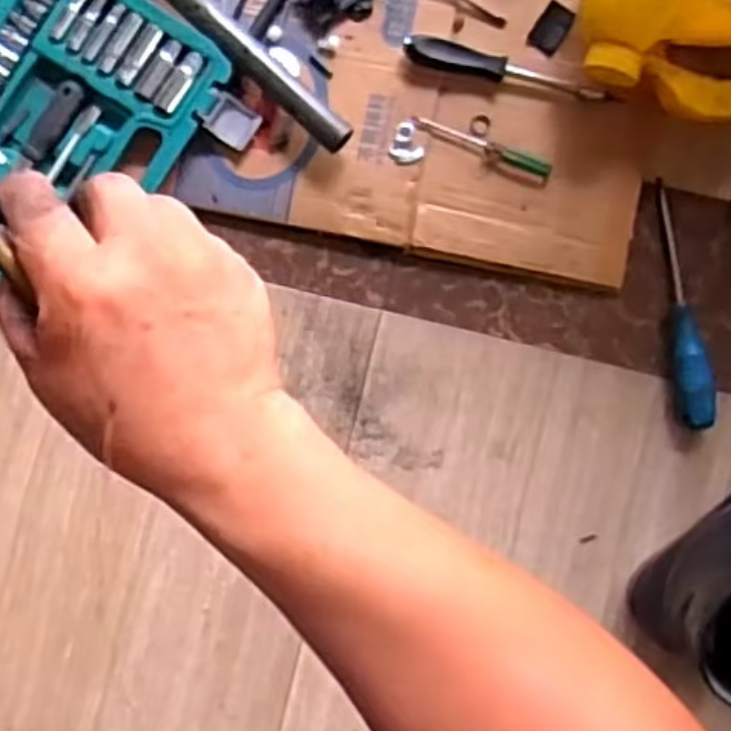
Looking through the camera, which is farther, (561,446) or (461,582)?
(561,446)

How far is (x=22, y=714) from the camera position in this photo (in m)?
0.705

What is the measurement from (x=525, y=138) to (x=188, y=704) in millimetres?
527

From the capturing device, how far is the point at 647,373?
72.2 cm

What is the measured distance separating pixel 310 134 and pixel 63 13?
0.730 ft

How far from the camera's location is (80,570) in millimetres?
716

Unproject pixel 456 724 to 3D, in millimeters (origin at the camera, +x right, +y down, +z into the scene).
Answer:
(30, 120, 304)

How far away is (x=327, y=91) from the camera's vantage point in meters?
0.700

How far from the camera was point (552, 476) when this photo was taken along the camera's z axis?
2.363ft

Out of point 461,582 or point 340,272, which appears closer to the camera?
point 461,582

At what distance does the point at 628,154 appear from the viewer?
701mm

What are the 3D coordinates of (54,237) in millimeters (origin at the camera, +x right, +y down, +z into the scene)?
(-105, -43, 289)

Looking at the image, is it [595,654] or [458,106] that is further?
[458,106]

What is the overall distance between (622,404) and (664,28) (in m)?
0.283

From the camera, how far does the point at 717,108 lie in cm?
65.9

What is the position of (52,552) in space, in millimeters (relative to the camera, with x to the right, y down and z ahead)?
(-258, 154, 716)

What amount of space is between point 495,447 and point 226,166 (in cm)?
31.3

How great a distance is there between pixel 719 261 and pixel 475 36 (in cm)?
26.4

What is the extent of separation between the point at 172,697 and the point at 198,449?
1.612ft

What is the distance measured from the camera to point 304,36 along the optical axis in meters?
0.705

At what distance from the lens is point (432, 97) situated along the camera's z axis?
700 mm
